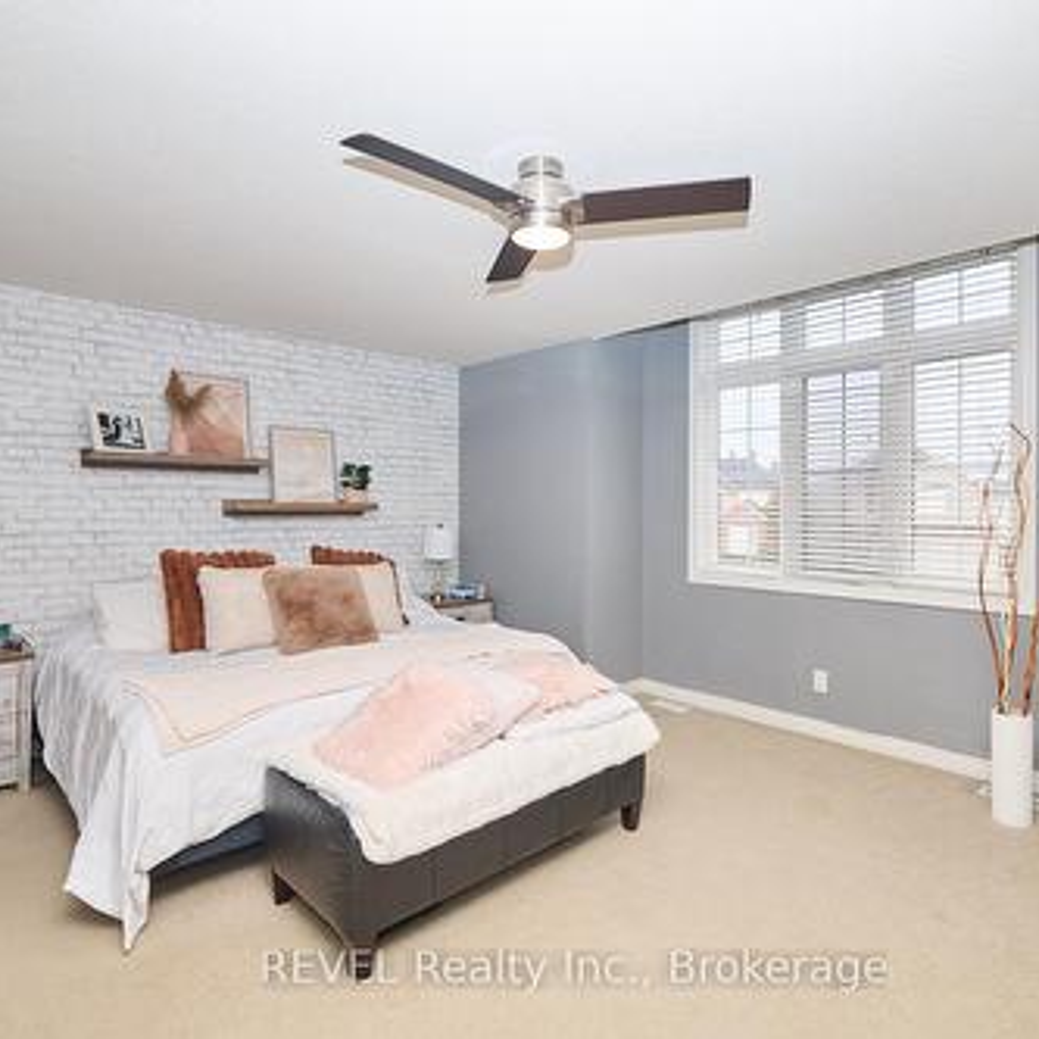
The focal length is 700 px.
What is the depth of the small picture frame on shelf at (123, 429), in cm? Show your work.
Opposite edges: (89, 428), (146, 428)
Actual span: about 31.0 cm
Span in the image = 146 - 89 = 57 px
Distance = focal length * actual span / span in the image = 700 * 31.0 / 57 = 380.7 cm
